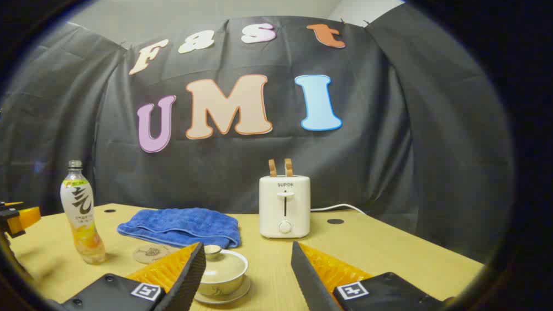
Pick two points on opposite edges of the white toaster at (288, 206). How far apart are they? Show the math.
Real size ≈ 13.8 cm
Edge pixels: (259, 206), (310, 206)
Size in the image = 310 - 259 = 51 px
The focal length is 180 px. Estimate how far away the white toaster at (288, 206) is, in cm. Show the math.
Distance = focal length × real size / size in the image = 180 × 13.8 / 51 = 48.7 cm
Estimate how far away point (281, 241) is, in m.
0.438
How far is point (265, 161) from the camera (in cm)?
79.8
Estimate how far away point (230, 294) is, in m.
0.184
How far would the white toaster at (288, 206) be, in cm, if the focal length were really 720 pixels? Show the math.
Distance = focal length × real size / size in the image = 720 × 13.8 / 51 = 194.8 cm
